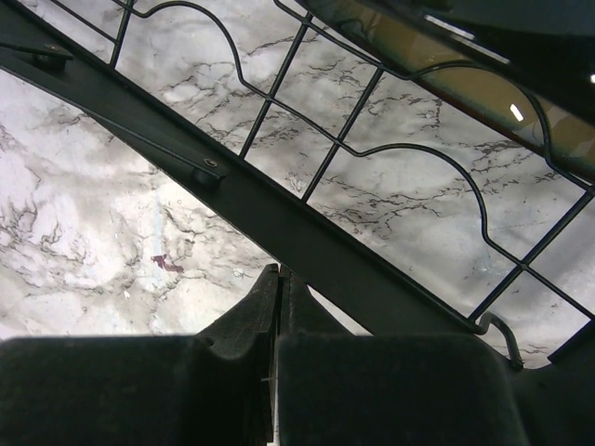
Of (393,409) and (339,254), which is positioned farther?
(339,254)

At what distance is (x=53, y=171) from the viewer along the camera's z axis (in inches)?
10.39

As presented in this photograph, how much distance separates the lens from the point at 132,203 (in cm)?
24.3

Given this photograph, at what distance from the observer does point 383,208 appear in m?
0.182

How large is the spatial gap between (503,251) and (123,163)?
8.94 inches

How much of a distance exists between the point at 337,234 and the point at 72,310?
245 mm

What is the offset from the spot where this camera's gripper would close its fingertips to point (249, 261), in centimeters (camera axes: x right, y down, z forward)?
(-2.5, 0.2, 7.0)

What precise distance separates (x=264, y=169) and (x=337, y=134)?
0.149ft

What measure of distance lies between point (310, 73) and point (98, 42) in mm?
141

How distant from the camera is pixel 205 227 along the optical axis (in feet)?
0.737

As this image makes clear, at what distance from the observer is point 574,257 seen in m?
0.156

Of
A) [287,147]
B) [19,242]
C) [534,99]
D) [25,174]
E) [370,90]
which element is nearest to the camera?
[534,99]

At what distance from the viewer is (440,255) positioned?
0.177m

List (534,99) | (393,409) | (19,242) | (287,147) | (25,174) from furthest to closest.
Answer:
(19,242) → (25,174) → (287,147) → (534,99) → (393,409)

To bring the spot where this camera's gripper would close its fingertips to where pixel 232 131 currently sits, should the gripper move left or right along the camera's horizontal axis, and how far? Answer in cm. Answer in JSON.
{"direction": "left", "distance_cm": 3.2}

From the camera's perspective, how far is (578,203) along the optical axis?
151mm

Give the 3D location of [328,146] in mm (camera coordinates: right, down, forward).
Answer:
(14, -40, 184)

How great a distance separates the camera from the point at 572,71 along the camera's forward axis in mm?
130

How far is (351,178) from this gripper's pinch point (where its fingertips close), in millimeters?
64

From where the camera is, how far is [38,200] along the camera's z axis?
0.912 feet

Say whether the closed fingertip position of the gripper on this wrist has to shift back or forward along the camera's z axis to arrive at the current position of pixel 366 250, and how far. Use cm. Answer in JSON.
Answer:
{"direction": "forward", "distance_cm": 2.5}

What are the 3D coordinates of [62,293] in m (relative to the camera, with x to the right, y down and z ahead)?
(-0.194, 0.055, 0.294)

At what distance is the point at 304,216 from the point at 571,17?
0.127m

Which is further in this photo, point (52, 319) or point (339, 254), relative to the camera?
point (52, 319)

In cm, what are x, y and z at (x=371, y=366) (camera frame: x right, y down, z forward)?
(0.6, 1.2, 3.2)

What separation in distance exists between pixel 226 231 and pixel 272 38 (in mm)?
109

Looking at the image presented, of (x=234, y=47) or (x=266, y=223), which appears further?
(x=234, y=47)
